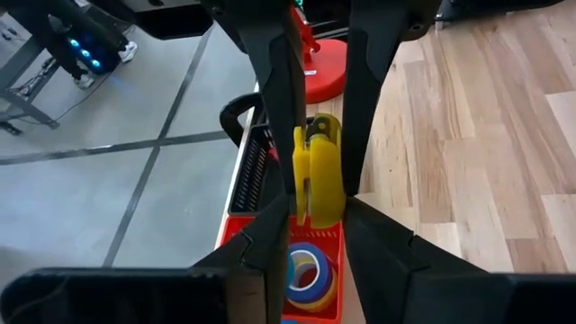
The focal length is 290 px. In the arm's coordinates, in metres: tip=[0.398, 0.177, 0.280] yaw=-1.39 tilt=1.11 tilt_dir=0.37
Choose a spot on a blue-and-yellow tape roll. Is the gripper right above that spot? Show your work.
Blue-and-yellow tape roll: at (309, 272)
Where the gripper would land: (316, 215)
Error right in the picture ≈ -0.075 m
Error up in the picture ≈ 0.068 m (as if seen from straight overhead; perspective puts the point's pixel below the landing spot)
Picture right, in the arm's axes = (cos(yaw), sin(yaw)) = (cos(-1.39), sin(-1.39)) = (0.180, -0.984)
Picture up, in the arm's axes = (-sin(yaw), cos(yaw)) = (0.984, 0.180)
Move = error right · picture right + error up · picture up = -0.075 · (0.180, -0.984) + 0.068 · (0.984, 0.180) = (0.053, 0.086) m
New position = tip + move = (0.398, 0.177) + (0.053, 0.086) = (0.451, 0.263) m
Distance to move = √(0.053² + 0.086²) = 0.101 m
Lined up (within 0.02 m)? 0.101 ≥ 0.02, so no
